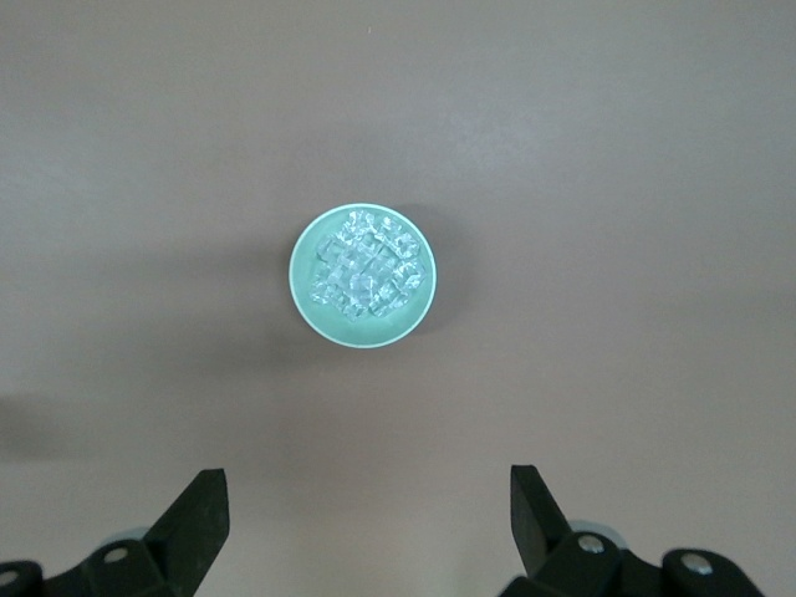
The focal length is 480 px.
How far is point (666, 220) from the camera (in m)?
0.476
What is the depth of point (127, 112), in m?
0.463
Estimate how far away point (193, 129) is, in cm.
46.6
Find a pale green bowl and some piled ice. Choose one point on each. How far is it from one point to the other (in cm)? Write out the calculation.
Pale green bowl: at (368, 332), depth: about 47.1 cm
Piled ice: at (368, 274), depth: about 46.8 cm
Gap in the image plane: about 5.7 cm
Depth gap = 47.1 - 46.8 = 0.3 cm
Total distance = sqrt(gap in the image plane^2 + depth gap^2) = sqrt(5.7^2 + 0.3^2) = 5.7 cm
